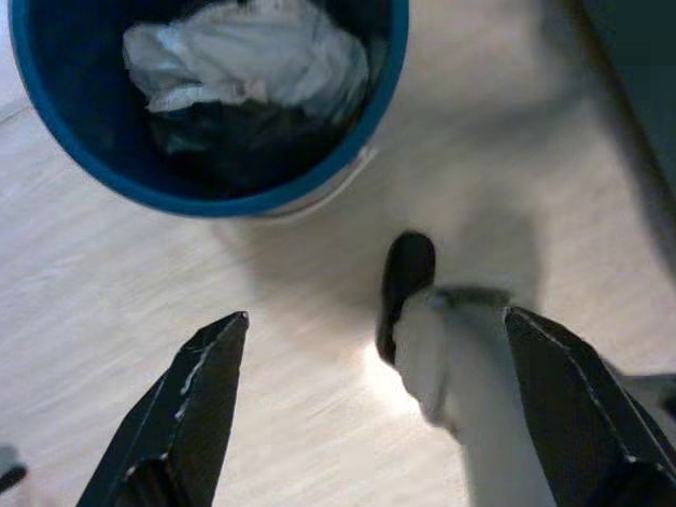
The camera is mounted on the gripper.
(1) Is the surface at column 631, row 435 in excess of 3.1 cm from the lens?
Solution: yes
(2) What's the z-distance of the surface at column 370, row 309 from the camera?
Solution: approximately 65.7 cm
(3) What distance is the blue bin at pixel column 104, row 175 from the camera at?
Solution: approximately 34.9 cm
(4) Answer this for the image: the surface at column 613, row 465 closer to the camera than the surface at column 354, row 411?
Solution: yes
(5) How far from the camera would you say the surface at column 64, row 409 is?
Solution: approximately 70.4 cm
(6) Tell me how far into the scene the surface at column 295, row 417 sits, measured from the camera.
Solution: approximately 67.0 cm
